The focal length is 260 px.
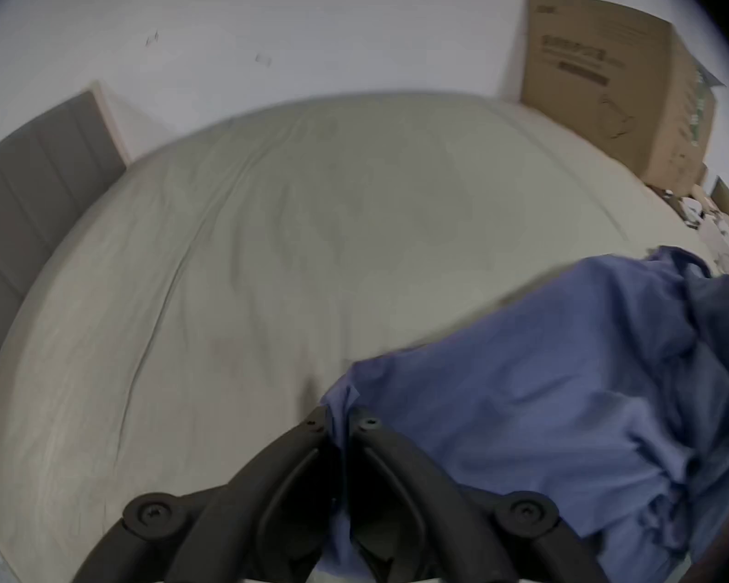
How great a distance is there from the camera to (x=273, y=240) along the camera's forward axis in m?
0.204

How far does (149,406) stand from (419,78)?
1.029m

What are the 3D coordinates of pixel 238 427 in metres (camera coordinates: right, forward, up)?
(-0.066, 0.115, -0.072)

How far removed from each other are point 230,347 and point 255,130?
1.656ft

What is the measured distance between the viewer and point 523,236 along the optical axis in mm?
199

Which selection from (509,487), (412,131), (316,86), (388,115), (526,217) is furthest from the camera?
(316,86)

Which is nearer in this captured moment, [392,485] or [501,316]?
[392,485]

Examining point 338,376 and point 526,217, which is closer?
point 338,376

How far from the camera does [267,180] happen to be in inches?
10.92

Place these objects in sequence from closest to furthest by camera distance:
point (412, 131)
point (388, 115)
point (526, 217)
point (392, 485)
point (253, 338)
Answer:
point (392, 485)
point (253, 338)
point (526, 217)
point (412, 131)
point (388, 115)

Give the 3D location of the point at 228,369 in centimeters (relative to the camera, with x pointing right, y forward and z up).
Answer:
(-8.0, 13.5, -4.6)

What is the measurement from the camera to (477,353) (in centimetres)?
13.8

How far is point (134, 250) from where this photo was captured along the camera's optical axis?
0.221 metres

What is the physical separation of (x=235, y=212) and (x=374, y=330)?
19.4 cm

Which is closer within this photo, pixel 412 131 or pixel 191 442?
pixel 191 442

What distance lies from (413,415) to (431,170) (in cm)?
25.4

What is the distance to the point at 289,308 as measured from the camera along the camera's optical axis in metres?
0.161

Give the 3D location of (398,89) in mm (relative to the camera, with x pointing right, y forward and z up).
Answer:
(131, 703, 674)

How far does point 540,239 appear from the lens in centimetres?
19.7

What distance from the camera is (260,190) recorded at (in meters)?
0.262

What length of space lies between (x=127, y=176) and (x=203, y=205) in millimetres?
533

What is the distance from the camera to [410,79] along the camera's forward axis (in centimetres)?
68.4

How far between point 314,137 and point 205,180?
0.594ft
